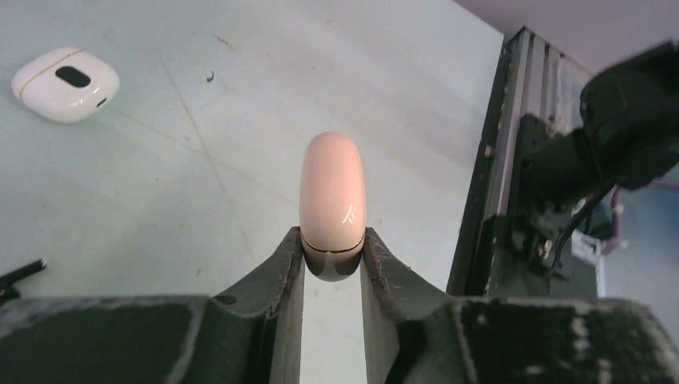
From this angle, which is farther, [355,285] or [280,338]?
[355,285]

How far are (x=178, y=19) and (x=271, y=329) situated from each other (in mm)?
326

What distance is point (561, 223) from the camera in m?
0.341

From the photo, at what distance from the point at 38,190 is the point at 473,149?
364mm

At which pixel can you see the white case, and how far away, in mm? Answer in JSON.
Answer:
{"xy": [66, 83], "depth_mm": 214}

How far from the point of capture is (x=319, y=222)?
0.110 metres

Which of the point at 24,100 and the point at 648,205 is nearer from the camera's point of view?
the point at 24,100

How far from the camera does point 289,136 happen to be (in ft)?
0.939

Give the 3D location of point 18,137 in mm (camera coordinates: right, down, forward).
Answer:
(-201, -35, 212)

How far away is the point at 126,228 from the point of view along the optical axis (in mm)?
210

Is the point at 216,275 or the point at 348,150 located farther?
the point at 216,275

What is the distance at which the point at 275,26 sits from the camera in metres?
0.342

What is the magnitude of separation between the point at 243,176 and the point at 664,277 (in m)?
0.458

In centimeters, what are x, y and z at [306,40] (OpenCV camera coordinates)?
(-3.6, -15.5, 34.9)

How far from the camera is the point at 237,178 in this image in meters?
0.252

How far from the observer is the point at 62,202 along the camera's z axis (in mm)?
204

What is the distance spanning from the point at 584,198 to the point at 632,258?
118mm

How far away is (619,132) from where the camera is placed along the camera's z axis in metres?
0.259
